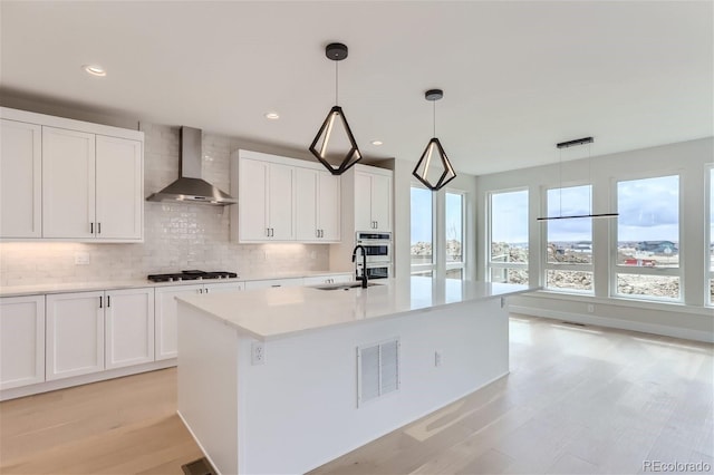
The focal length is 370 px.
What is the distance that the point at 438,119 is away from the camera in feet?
13.4

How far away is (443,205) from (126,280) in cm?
519

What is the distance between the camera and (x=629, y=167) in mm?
5598

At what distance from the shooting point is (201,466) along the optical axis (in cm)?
220

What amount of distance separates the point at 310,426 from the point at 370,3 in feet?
8.17

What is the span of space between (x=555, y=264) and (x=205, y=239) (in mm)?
5757

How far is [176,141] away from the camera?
444 centimetres

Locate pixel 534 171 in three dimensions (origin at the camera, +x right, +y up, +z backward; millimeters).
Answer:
(3254, 1214, -6715)

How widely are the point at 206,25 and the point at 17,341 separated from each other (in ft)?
10.1

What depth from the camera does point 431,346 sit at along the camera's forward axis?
2.95 meters

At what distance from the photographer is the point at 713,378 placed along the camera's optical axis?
357cm

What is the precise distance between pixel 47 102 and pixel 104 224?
4.12ft

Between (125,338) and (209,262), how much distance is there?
4.28 feet

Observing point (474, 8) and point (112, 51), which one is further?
point (112, 51)

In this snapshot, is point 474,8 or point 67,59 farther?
point 67,59

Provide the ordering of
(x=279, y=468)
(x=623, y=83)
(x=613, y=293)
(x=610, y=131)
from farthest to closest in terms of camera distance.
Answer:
(x=613, y=293)
(x=610, y=131)
(x=623, y=83)
(x=279, y=468)

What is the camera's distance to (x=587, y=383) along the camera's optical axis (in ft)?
11.5

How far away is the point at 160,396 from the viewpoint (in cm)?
324

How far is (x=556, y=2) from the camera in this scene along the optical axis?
82.5 inches

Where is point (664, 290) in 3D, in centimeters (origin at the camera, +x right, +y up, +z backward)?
(449, -77, -537)

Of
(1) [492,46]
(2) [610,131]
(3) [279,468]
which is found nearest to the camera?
(3) [279,468]

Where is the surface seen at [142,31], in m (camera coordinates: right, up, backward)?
(-1.39, 1.33, -2.37)

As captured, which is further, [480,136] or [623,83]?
[480,136]
